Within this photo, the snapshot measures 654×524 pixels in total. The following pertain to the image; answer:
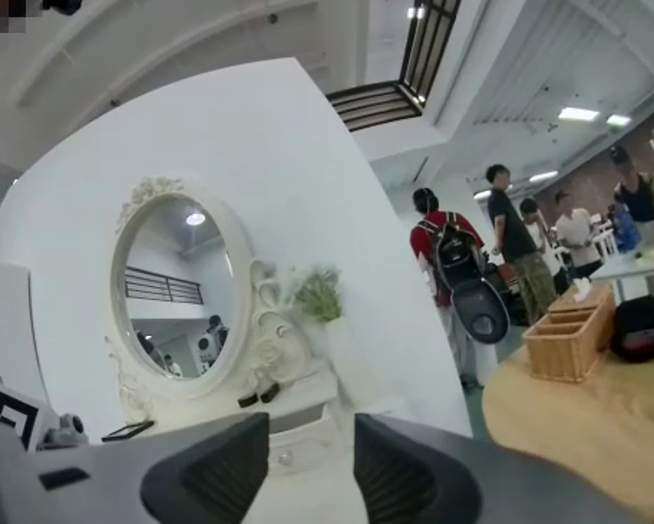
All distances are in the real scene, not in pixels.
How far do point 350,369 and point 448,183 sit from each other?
3972 millimetres

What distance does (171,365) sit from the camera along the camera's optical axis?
507 mm

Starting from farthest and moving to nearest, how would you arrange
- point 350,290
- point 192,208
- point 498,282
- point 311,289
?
point 498,282
point 192,208
point 350,290
point 311,289

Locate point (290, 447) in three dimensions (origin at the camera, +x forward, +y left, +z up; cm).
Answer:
(24.9, 5.3, -27.7)

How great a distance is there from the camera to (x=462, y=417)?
43.8 cm

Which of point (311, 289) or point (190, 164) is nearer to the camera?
point (311, 289)

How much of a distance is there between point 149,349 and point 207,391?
0.918 ft

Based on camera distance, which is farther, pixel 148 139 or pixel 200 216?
pixel 148 139

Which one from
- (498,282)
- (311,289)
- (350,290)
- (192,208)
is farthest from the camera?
(498,282)

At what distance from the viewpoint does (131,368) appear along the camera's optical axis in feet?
1.48

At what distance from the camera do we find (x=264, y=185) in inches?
23.72

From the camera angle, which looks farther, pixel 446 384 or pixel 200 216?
pixel 200 216

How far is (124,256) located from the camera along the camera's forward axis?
570 millimetres

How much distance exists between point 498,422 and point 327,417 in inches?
11.47

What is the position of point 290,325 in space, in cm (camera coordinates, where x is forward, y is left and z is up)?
(47.9, 8.5, -14.5)

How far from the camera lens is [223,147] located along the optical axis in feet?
2.11

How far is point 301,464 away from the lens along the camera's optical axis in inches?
9.38

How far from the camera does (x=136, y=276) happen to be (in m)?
0.59

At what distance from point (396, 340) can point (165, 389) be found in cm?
64.5

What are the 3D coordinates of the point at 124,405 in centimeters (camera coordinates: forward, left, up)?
(41.8, 64.8, -42.4)

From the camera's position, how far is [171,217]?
24.49 inches

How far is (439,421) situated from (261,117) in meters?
1.07

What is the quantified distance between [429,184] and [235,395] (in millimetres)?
3804
